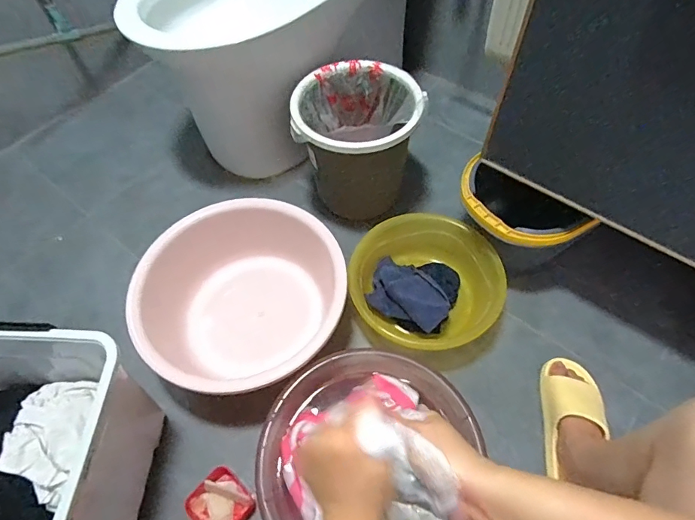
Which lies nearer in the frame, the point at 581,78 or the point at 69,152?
the point at 581,78

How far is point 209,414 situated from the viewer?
809mm

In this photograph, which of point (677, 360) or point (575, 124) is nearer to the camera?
point (575, 124)

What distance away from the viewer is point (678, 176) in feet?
1.995

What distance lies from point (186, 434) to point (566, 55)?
87.3 cm

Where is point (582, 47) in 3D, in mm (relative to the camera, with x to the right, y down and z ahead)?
(325, -294, 592)

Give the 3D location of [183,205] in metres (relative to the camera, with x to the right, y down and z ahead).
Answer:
(-0.405, -0.135, 1.061)

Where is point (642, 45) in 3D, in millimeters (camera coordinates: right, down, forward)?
(367, -267, 533)

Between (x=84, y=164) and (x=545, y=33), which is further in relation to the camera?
(x=84, y=164)

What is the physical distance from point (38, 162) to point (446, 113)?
3.671 feet

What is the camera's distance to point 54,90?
1.196 m

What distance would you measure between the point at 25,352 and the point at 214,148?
0.612 m

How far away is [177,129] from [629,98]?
104.9 centimetres

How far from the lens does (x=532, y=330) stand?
2.807 ft

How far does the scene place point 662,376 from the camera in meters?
0.777

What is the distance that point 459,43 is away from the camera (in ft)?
3.781

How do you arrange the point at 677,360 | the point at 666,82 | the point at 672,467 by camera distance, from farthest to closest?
the point at 677,360 > the point at 666,82 > the point at 672,467

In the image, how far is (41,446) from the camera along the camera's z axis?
0.577m

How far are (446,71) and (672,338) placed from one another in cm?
85.6

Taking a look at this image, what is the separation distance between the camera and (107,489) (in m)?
0.661

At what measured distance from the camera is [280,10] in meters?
0.853

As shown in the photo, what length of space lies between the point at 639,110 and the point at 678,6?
0.147 m

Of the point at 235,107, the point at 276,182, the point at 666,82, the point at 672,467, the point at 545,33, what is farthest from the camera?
the point at 276,182
